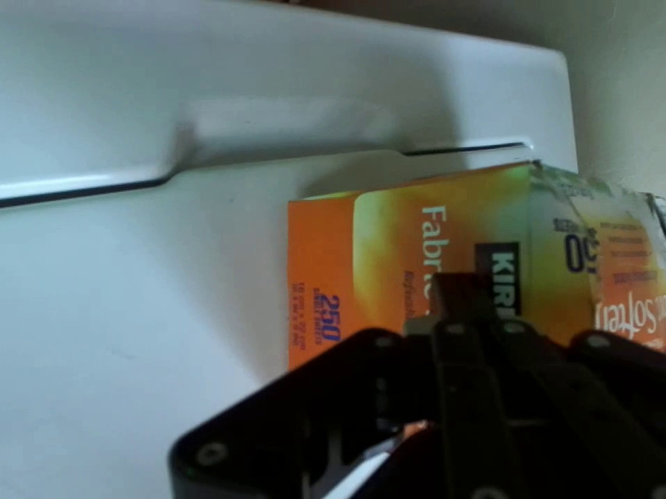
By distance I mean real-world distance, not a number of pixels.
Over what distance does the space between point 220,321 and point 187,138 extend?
0.082 meters

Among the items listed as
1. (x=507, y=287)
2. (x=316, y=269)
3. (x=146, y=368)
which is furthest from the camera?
(x=316, y=269)

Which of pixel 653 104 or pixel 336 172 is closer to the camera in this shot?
pixel 336 172

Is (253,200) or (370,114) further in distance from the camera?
(370,114)

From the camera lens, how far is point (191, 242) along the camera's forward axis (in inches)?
8.80

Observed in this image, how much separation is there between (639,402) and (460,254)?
7.3 cm

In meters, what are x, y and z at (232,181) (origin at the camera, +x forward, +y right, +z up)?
(0.239, -0.047, 0.031)

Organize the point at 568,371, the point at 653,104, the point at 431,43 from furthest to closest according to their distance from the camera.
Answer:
the point at 653,104 → the point at 431,43 → the point at 568,371

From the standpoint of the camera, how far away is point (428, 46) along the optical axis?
334 millimetres

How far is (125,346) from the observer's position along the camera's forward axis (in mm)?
203

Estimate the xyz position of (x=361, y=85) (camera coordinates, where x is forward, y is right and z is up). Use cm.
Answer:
(29.4, 1.7, 9.5)

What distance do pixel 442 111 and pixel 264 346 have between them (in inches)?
8.08

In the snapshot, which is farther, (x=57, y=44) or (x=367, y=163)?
(x=367, y=163)

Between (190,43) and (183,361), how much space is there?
13.7 centimetres

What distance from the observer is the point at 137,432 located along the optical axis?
0.671 feet

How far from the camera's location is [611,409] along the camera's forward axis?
0.288 ft

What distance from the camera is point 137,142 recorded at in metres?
0.211

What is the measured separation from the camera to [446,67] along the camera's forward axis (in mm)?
349

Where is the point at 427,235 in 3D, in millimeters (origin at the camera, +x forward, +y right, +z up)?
(180, 34, 5)

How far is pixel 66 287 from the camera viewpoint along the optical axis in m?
0.190

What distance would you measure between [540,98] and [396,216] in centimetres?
32.7

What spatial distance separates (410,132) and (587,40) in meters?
0.307

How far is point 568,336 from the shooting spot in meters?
0.151
